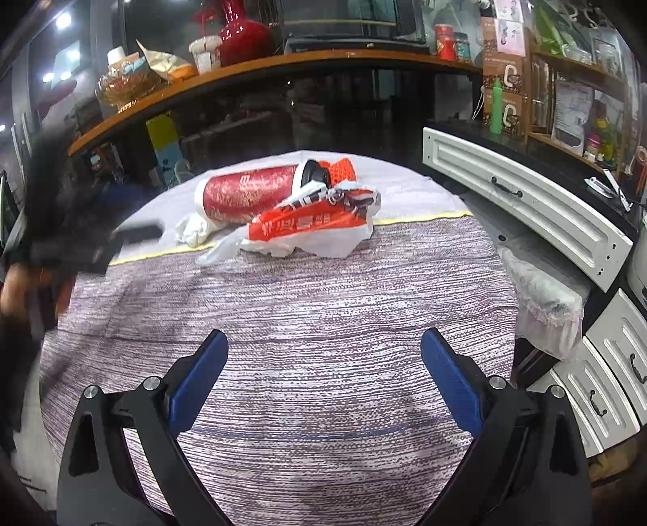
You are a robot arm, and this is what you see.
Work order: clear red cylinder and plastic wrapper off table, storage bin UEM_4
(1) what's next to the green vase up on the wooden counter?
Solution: The vase on the counter is red, not green, and a white-and-clear cup sits to its left.
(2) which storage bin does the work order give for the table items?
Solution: bin UEM_4
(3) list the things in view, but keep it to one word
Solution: Tablecloth
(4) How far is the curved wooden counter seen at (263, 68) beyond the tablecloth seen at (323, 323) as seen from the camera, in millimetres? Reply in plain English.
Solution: 302 millimeters more distance.
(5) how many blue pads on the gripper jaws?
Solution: two blue pads
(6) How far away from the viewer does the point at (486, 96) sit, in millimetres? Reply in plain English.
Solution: About 639 millimeters.
